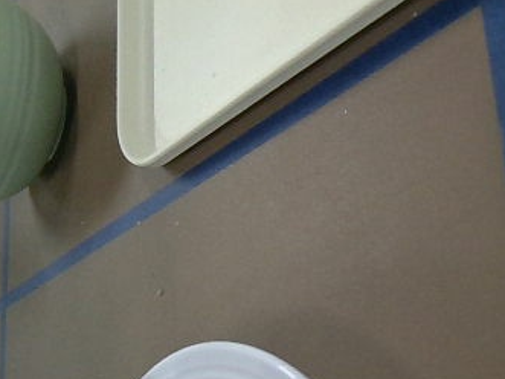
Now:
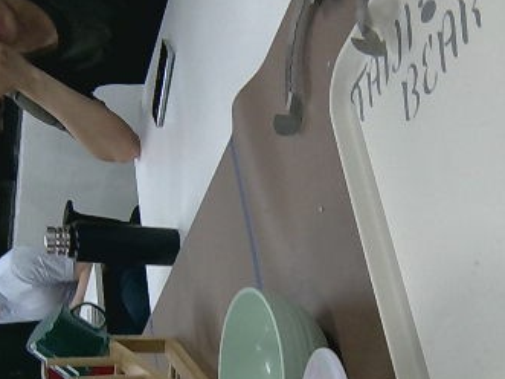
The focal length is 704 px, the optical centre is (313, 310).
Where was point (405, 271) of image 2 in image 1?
out of view
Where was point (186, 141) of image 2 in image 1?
out of view
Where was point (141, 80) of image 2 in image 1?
out of view
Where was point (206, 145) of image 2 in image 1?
out of view
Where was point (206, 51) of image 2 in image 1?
out of view
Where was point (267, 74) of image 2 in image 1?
out of view
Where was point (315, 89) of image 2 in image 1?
out of view
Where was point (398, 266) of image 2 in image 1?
out of view
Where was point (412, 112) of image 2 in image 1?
out of view
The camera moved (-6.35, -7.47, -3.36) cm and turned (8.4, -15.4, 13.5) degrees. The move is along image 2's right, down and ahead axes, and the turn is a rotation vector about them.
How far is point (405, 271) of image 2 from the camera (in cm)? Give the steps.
Same point in image 1: out of view, so can't triangulate
Depth by eye ≈ 42.5 cm
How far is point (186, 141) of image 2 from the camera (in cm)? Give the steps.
Same point in image 1: out of view, so can't triangulate
Depth by eye ≈ 124.7 cm
